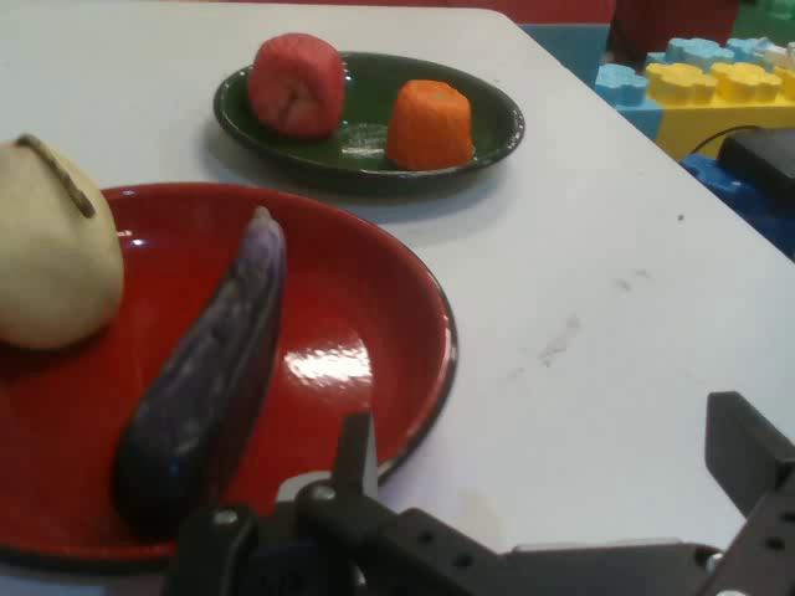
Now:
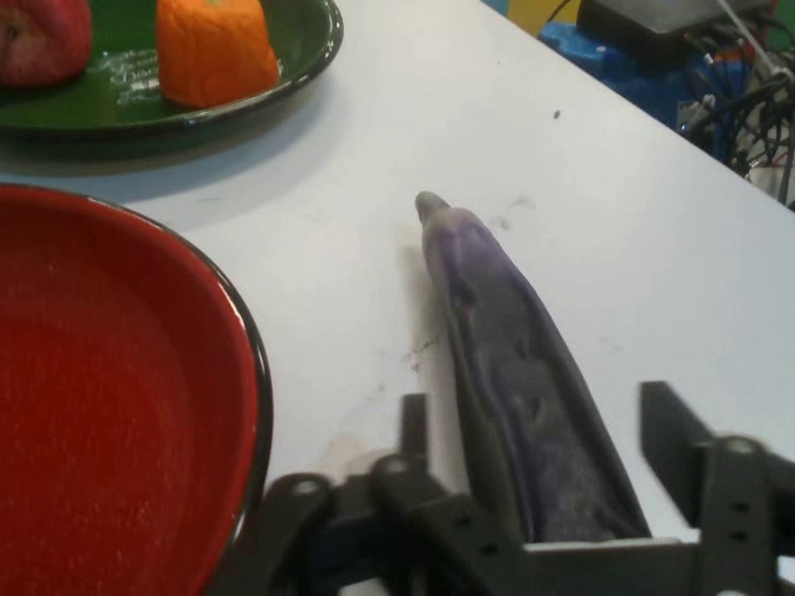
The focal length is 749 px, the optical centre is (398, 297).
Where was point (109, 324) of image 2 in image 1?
[347, 293]
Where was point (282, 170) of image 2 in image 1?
[465, 221]
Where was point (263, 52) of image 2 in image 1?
[465, 138]
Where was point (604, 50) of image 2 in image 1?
[738, 185]
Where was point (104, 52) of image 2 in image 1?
[345, 122]
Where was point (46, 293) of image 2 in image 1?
[308, 267]
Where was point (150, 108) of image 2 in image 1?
[376, 164]
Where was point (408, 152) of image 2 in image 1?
[559, 224]
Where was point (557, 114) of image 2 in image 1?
[680, 217]
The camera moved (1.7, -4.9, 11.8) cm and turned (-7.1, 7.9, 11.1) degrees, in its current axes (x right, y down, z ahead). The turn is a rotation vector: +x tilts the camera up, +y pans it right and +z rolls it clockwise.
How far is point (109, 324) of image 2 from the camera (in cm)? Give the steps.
In image 1: (347, 293)
Lens distortion: small
Without the rotation = (347, 293) rotated by (7.1, -7.9, -11.1) degrees = (232, 220)
Disparity in x = 232 - 109 = 123 px
Pixels from centre = 232 - 398 = -166 px
Depth = (focal length * move right - pixels from centre * move ahead) / disparity = (749 * 1.7 - (-166) * 11.8) / 123 = (1273.3 - (-1958.8)) / 123 = 3232.1 / 123 = 26.3 cm
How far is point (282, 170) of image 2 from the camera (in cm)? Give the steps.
In image 1: (465, 221)
Lens distortion: small
Without the rotation = (465, 221) rotated by (7.1, -7.9, -11.1) degrees = (337, 124)
Disparity in x = 337 - 282 = 55 px
Pixels from centre = 337 - 398 = -61 px
Depth = (focal length * move right - pixels from centre * move ahead) / disparity = (749 * 1.7 - (-61) * 11.8) / 55 = (1273.3 - (-719.8)) / 55 = 1993.1 / 55 = 36.2 cm
